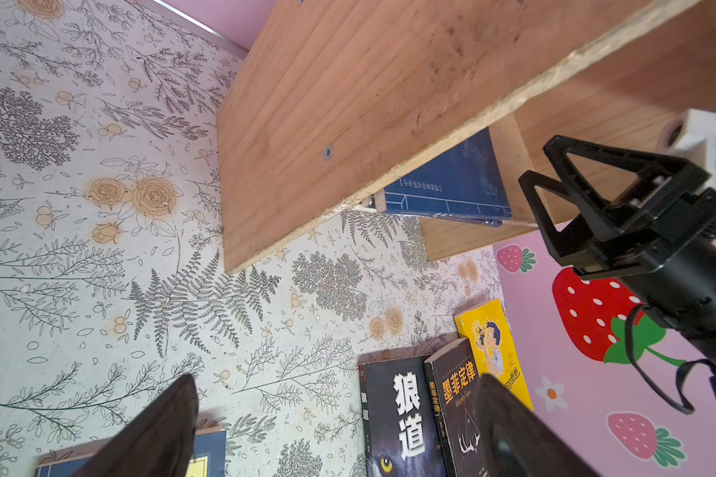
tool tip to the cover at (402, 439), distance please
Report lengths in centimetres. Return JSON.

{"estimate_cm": 38.4}

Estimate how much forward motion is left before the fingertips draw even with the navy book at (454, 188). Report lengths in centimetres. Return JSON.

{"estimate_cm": 16.9}

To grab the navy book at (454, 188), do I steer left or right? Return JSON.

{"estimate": "right"}

